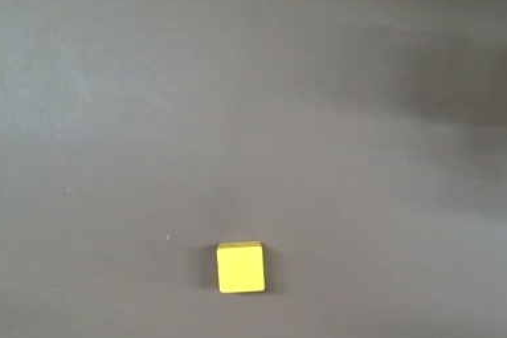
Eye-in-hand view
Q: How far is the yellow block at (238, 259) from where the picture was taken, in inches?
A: 22.1 in
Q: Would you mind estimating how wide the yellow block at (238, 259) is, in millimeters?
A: 49 mm
